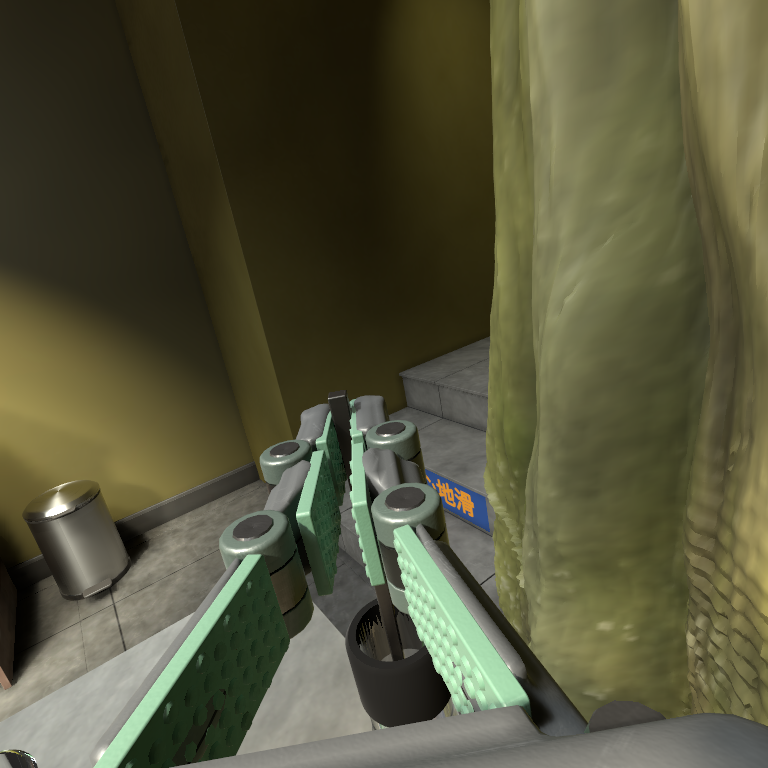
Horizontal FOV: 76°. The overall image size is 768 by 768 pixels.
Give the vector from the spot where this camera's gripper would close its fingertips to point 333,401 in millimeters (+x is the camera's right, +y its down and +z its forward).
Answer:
(-5, -17, -3)

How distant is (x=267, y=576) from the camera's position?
101 millimetres

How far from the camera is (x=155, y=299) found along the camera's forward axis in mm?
2046

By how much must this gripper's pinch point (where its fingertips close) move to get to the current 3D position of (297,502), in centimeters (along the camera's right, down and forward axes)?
(-1.0, 0.7, -4.4)

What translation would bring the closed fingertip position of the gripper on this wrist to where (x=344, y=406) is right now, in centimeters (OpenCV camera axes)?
(-0.1, -1.6, -0.2)

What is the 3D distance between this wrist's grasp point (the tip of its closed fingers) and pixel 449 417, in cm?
175.9

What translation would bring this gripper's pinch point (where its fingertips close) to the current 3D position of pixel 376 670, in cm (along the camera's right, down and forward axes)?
(1.0, 8.4, 1.5)

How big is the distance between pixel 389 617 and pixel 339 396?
0.316 feet

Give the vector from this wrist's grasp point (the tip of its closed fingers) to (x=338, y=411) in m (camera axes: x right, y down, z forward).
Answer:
(-0.003, -0.014, -0.001)

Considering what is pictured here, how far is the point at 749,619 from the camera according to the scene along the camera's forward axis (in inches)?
19.38

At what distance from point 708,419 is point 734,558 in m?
0.145

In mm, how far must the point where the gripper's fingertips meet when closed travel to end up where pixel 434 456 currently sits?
1513

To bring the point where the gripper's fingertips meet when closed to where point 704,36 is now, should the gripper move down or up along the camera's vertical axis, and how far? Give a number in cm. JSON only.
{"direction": "up", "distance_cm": 29.6}

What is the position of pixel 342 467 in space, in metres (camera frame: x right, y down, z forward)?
(-0.014, 0.029, 0.170)

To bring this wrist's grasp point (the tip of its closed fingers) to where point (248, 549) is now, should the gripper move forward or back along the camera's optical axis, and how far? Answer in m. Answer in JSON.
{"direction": "back", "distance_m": 0.066}

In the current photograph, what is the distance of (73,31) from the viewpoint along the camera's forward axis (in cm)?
175.1

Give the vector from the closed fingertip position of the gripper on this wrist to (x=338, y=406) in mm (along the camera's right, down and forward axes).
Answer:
(-3, -16, -2)

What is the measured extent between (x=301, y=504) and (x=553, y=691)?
2.63 inches

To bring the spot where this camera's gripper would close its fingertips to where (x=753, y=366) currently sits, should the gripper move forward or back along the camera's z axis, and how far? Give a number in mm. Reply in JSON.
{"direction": "forward", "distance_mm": 285}

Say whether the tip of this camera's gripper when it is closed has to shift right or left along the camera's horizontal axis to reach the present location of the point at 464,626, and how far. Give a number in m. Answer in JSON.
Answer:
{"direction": "right", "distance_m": 0.024}
